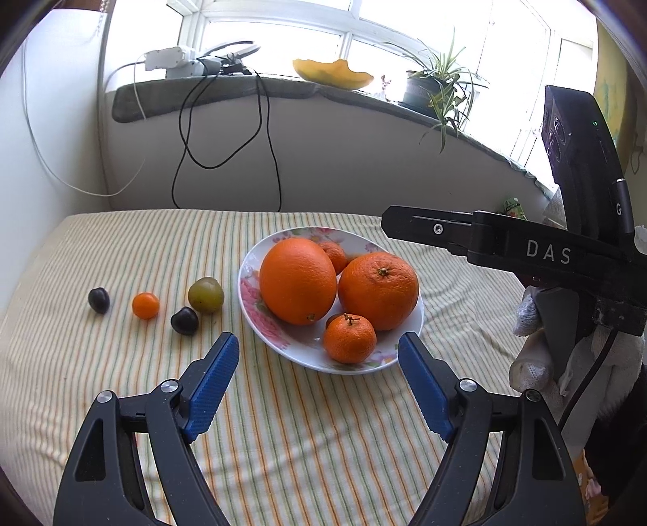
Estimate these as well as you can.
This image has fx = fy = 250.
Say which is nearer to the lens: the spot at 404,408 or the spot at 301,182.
spot at 404,408
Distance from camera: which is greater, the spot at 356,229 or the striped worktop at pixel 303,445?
spot at 356,229
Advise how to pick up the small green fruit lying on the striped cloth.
Close the jaws gently around its sides so it isn't squashed and doesn't roll away.
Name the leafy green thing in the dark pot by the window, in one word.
Plant
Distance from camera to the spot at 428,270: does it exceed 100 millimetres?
Yes
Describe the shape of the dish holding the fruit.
The dish is round.
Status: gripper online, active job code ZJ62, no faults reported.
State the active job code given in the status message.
Job code ZJ62
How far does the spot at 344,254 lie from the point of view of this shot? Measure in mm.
256
